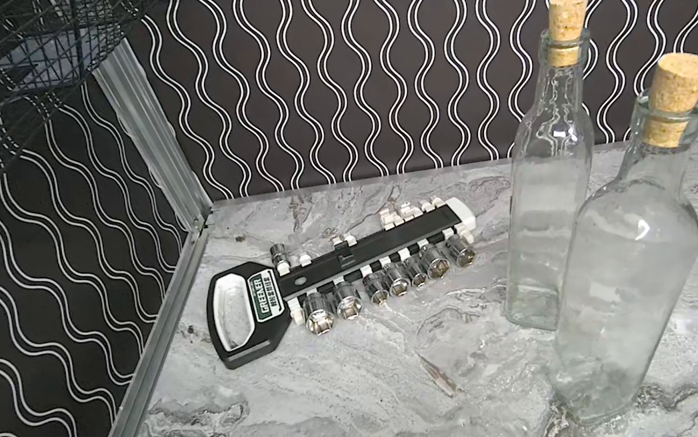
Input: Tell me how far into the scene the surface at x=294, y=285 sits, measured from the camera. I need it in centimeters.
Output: 50.7 centimeters.
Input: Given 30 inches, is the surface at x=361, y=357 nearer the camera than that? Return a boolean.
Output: True
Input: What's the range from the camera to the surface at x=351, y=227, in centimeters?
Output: 58.5 centimeters.
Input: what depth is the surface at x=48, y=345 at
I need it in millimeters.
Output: 443 millimeters.
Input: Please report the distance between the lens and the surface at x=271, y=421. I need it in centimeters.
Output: 41.4 centimeters.
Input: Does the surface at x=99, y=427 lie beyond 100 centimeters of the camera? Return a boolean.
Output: False
